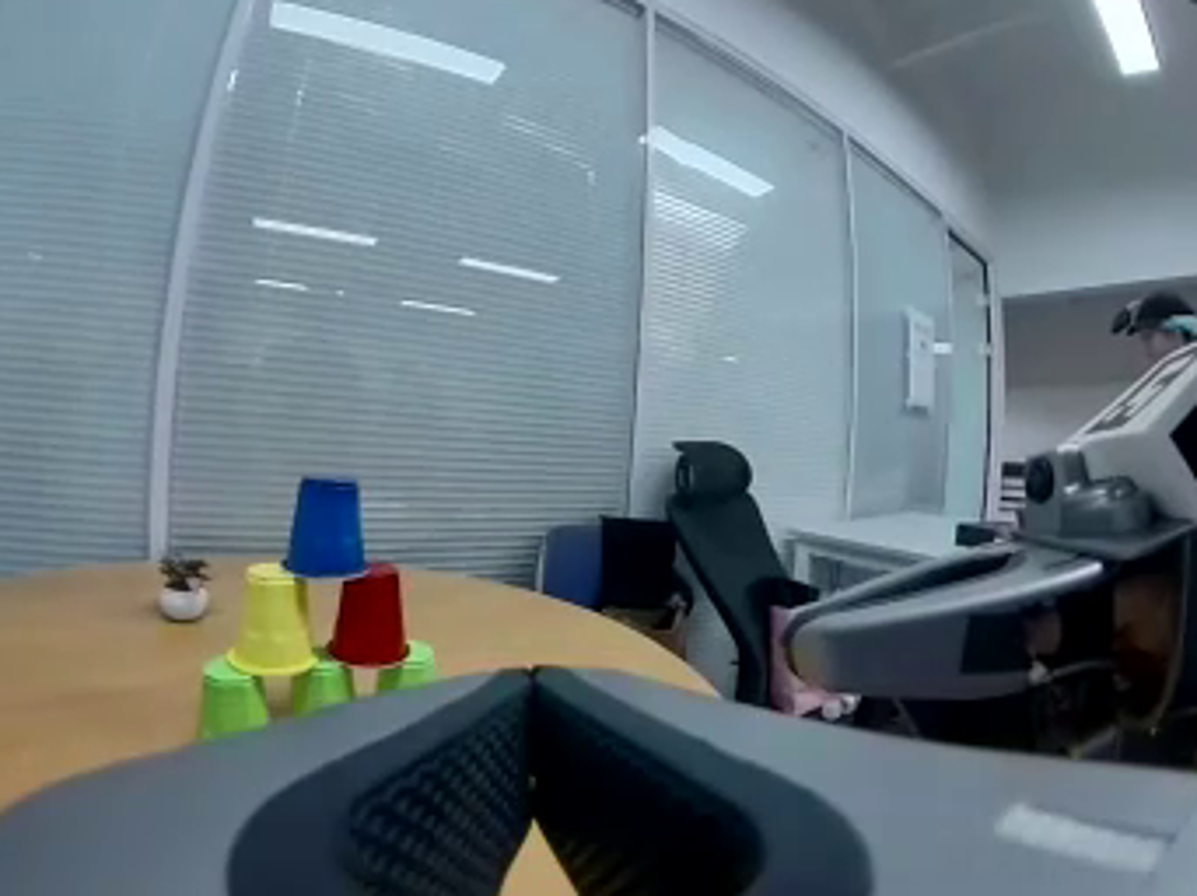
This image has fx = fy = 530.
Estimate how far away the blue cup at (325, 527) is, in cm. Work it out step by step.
Physical span ~ 8.2 cm
Edges: (325, 477), (325, 579)
Apparent span = 579 - 477 = 102 px
Depth = focal length * physical span / apparent span = 530 * 8.2 / 102 = 42.6 cm
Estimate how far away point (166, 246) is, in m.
0.865
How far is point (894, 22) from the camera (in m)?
2.209
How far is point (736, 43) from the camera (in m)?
1.662
